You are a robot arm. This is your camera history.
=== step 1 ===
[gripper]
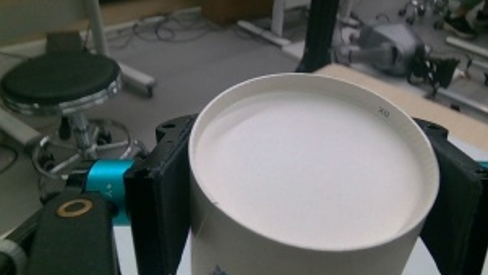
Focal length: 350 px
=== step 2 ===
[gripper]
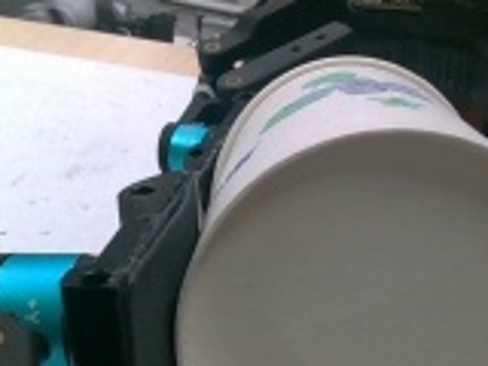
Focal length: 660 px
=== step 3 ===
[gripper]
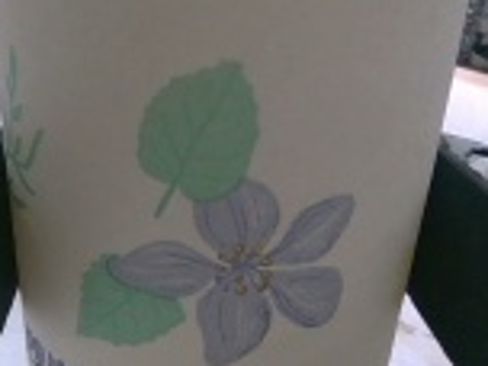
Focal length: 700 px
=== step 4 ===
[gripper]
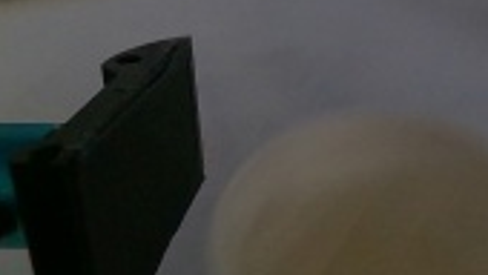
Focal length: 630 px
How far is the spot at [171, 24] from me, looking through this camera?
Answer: Roughly 1.3 ft.
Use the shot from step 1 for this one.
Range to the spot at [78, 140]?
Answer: Roughly 3.9 ft.
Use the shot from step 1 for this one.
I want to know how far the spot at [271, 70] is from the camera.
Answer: Roughly 6.7 ft.
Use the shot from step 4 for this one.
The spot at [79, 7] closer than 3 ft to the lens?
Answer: Yes.
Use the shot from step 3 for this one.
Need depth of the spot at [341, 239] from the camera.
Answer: Roughly 0.3 ft.
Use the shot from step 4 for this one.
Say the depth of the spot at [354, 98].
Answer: Roughly 1.0 ft.
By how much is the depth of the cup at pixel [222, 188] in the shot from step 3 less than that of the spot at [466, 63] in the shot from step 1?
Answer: 6.6 ft.
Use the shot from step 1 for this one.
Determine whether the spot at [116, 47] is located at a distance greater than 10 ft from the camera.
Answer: No.
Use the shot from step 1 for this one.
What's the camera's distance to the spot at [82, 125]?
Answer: Roughly 3.9 ft.
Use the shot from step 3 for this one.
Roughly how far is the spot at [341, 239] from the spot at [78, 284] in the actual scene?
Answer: Roughly 0.1 ft.
